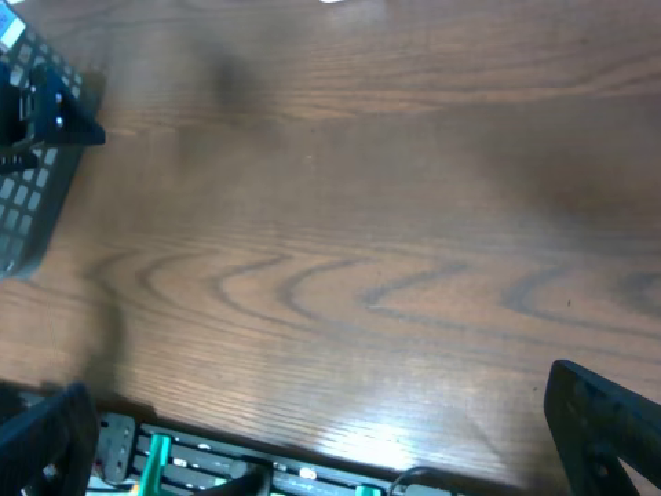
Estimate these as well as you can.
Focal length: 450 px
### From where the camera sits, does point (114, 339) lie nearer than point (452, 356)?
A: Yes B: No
B

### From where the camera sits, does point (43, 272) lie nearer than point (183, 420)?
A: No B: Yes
A

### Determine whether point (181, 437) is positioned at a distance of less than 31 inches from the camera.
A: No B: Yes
B

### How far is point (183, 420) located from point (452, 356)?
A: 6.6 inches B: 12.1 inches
B

